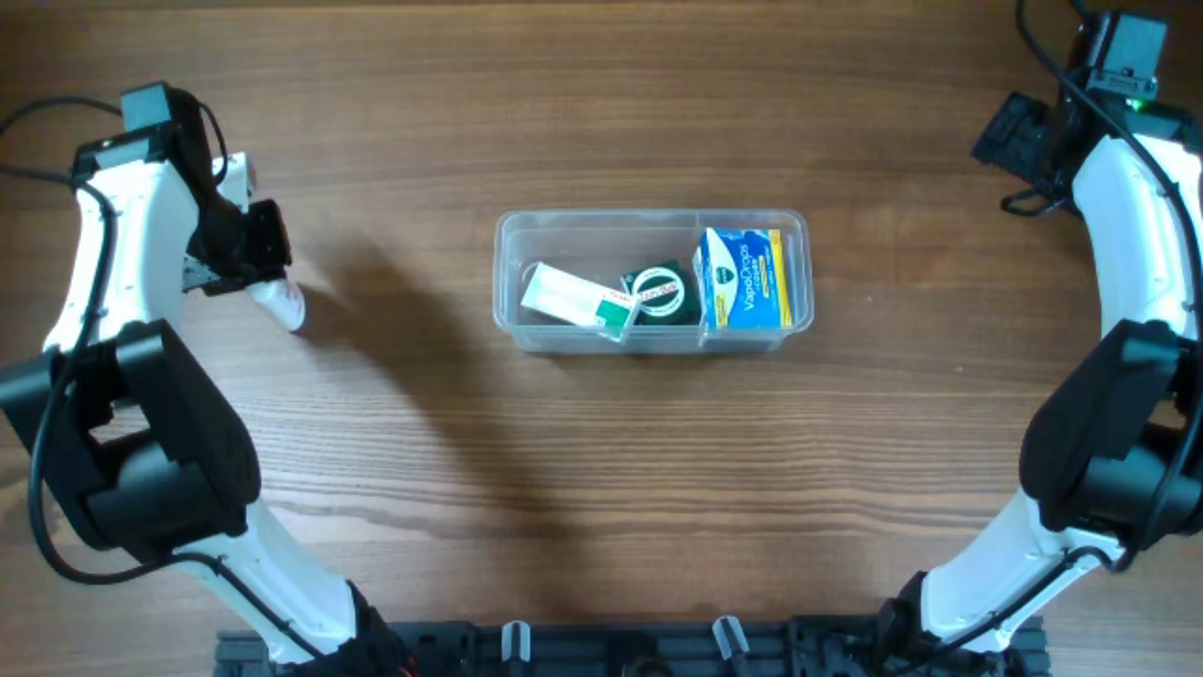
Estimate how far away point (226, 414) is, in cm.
51.5
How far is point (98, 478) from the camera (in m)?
0.47
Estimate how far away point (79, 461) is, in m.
0.47
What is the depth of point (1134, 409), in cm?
46.9
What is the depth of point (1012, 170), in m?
0.78
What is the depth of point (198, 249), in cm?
71.3
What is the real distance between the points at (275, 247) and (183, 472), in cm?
34.7
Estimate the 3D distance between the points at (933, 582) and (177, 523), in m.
0.55
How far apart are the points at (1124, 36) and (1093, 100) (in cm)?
7.4
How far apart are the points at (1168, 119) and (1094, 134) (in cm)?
5.1
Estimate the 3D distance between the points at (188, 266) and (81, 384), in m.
0.32
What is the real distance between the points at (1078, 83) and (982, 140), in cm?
14.3
